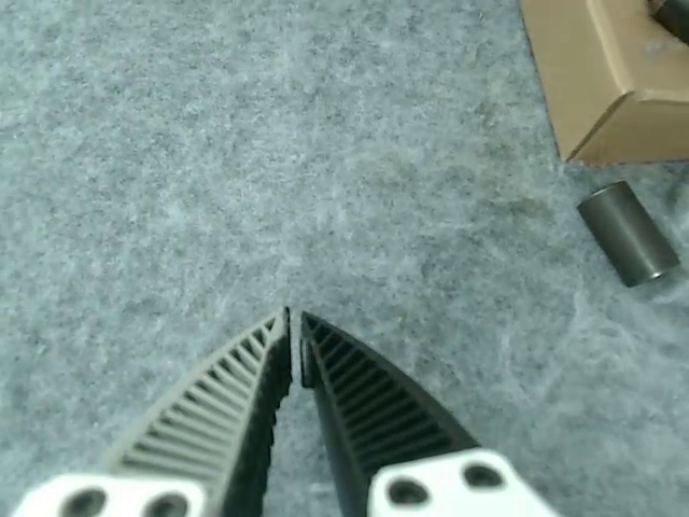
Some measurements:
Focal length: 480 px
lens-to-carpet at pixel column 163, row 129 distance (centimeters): 17.9
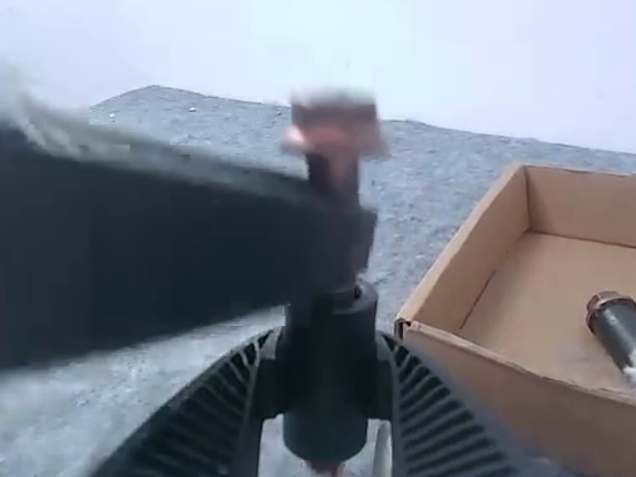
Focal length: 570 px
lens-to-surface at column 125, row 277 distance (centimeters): 7.7
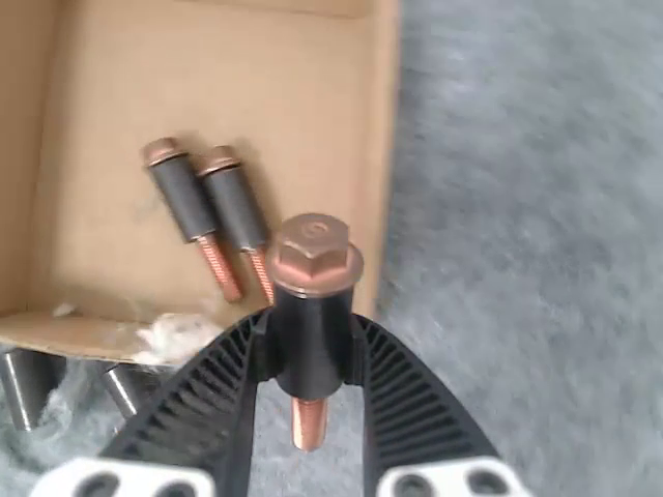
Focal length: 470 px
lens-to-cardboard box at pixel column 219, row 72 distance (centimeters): 22.3
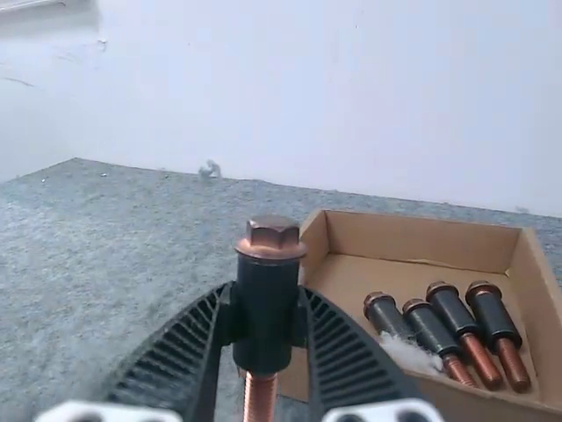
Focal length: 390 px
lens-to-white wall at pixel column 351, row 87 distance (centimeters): 42.2
